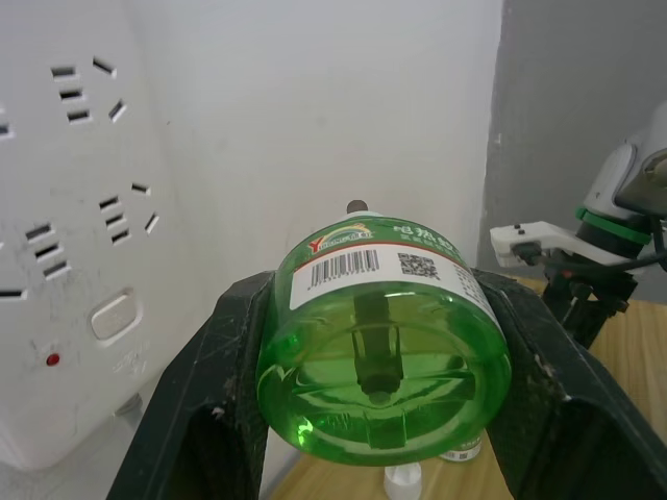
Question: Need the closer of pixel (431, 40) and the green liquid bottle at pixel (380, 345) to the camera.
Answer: The green liquid bottle at pixel (380, 345)

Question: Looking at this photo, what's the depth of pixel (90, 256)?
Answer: 0.138 meters

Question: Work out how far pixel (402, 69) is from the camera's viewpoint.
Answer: 0.368 meters

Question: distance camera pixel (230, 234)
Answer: 0.234 meters

